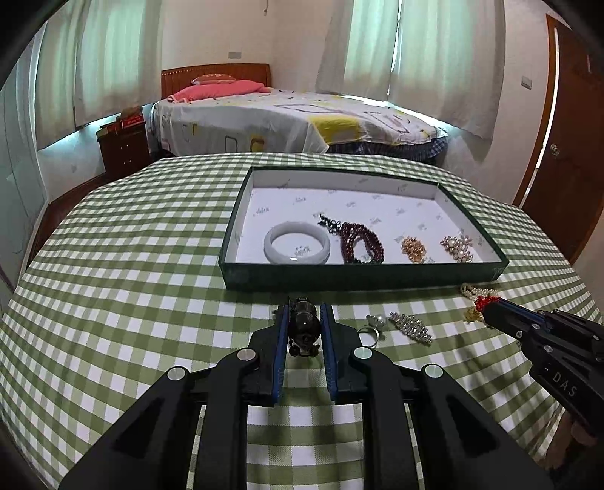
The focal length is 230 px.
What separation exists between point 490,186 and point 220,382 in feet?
6.555

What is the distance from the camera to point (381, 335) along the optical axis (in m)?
0.177

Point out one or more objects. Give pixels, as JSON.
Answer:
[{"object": "dark beaded bracelet", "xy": [303, 328]}]

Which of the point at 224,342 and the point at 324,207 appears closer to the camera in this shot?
the point at 224,342

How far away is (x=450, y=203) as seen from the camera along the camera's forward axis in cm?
33.1

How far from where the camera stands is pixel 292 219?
28.8cm

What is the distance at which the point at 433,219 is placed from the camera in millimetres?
327

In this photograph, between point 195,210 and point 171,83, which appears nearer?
point 195,210

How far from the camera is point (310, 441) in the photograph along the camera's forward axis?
11.1 centimetres

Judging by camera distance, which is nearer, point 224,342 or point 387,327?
point 224,342

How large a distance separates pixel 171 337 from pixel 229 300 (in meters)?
0.061

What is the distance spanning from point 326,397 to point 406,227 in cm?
24.5

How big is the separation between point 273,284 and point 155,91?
2422mm

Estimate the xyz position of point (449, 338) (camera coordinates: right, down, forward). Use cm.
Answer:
(13.3, 7.9, 17.3)

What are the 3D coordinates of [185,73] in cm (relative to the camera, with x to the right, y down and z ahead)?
(-121.0, -181.7, 157.8)

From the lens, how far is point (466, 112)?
113.7 centimetres

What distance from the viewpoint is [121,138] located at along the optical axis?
1291 mm

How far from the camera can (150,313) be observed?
0.169 m
